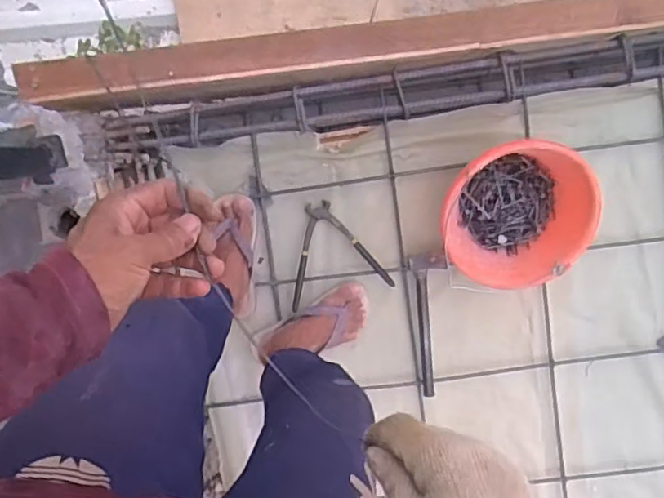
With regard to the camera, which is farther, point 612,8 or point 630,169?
point 630,169

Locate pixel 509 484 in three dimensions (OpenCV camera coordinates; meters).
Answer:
(0.107, 0.143, 0.361)

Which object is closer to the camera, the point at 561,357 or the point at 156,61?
the point at 156,61

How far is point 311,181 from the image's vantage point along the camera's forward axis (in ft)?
3.663

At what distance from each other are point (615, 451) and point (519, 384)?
0.239m

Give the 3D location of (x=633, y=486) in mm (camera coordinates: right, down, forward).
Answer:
(611, 483, 1211)

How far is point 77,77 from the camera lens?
3.115 ft

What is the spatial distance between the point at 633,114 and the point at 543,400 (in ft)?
1.862

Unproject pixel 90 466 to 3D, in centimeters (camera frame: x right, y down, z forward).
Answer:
(-18.3, 16.5, 45.3)

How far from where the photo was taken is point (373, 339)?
1.176 metres

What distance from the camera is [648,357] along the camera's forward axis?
3.793ft

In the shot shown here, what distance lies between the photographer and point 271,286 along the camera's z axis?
3.812ft

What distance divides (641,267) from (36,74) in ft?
3.662

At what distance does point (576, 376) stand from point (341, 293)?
493 mm

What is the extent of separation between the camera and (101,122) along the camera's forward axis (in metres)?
1.034

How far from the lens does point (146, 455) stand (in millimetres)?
527

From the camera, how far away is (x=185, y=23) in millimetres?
1763

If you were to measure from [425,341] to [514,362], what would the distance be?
0.188 m

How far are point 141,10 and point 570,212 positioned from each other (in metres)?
1.397

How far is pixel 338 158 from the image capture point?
110.4 cm

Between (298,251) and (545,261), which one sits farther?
(298,251)
